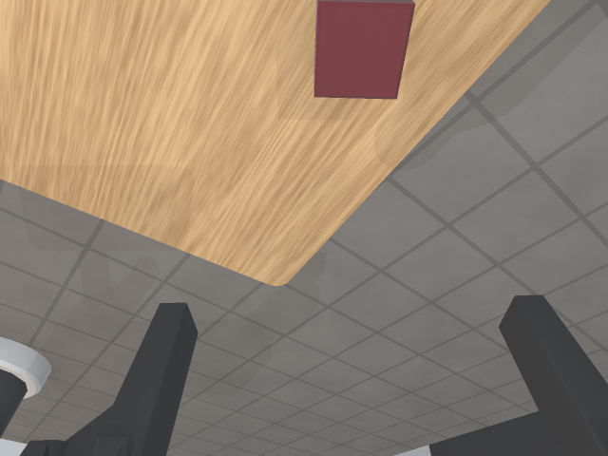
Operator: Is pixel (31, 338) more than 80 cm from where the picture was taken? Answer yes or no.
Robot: No
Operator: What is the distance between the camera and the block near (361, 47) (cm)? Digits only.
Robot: 12.5
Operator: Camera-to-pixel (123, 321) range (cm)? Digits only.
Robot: 30.0
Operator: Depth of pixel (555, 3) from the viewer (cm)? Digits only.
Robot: 14.4
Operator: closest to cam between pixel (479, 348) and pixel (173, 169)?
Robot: pixel (173, 169)
